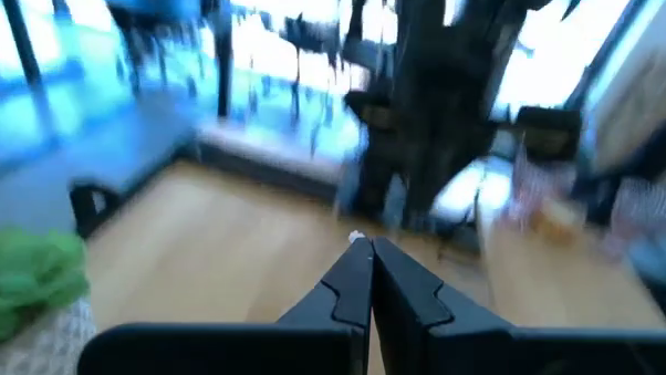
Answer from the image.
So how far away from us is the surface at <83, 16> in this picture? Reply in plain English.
The range from the camera to the surface at <83, 16> is 3.2 m.
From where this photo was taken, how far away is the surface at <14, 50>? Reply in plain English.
The range from the camera to the surface at <14, 50> is 2.6 m.
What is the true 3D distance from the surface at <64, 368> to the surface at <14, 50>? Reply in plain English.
Taking depth into account, the surface at <64, 368> and the surface at <14, 50> are 3.3 m apart.
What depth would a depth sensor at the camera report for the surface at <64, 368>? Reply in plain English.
The camera sees the surface at <64, 368> at a depth of 0.3 m.
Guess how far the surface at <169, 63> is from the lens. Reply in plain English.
The distance from the camera to the surface at <169, 63> comes out to 3.0 m.
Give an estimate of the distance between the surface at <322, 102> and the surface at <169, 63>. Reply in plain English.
The surface at <322, 102> and the surface at <169, 63> are 1.3 m apart.
